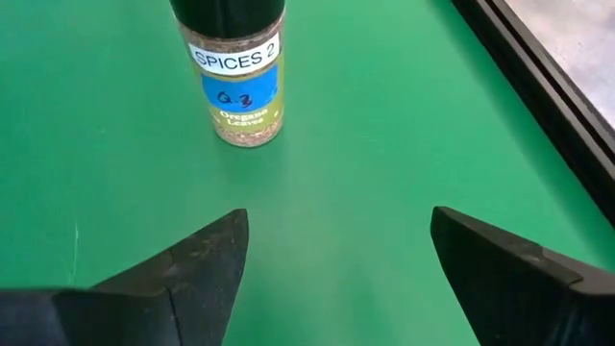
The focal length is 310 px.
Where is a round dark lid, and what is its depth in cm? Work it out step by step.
Position in the image: (221, 18)
Edges: (178, 19), (276, 19)
Size in the image = 276 - 178 = 98 px
Physical size ≈ 3.8 cm
Distance = focal length · physical size / size in the image = 310 · 3.8 / 98 = 12.0 cm
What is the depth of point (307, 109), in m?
0.210
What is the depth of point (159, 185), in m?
0.181
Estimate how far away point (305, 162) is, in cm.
19.4
